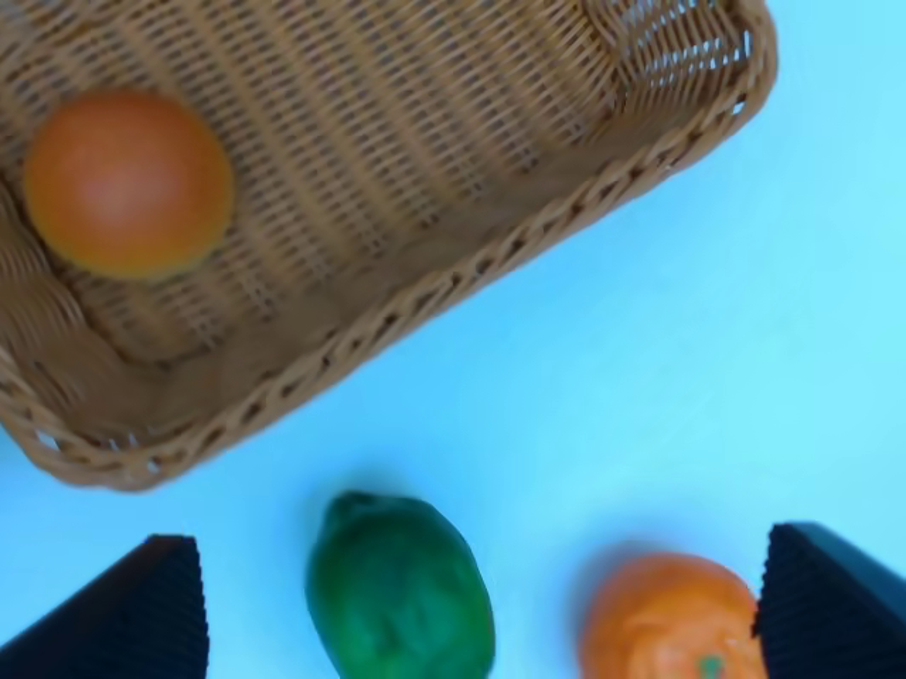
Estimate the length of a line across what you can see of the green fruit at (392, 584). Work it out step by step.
Actual size ~ 6.0 cm
Edge pixels: (306, 584), (484, 584)
Size in the image = 484 - 306 = 178 px
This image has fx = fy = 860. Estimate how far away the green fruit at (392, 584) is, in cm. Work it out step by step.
Distance = focal length * actual size / size in the image = 860 * 6.0 / 178 = 29.0 cm
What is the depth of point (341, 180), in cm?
32.3
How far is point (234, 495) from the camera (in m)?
0.31
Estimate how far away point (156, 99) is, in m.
0.28
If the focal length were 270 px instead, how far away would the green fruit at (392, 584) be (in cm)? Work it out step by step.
Distance = focal length * actual size / size in the image = 270 * 6.0 / 178 = 9.1 cm
